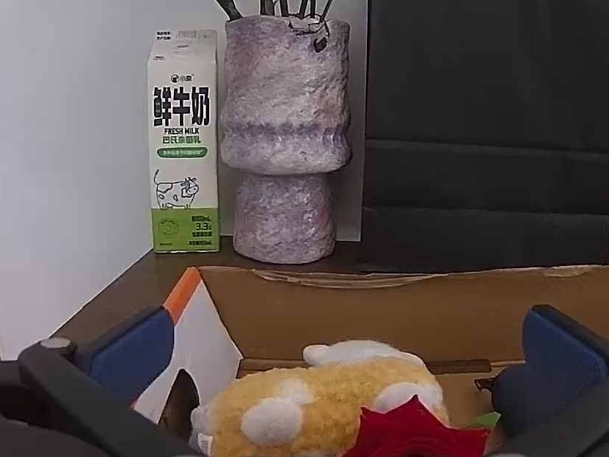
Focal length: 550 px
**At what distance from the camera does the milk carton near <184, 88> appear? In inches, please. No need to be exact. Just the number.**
21

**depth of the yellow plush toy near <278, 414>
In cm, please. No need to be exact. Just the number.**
19

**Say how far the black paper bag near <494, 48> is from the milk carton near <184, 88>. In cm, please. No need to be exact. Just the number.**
31

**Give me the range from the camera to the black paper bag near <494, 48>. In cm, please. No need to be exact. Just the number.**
50

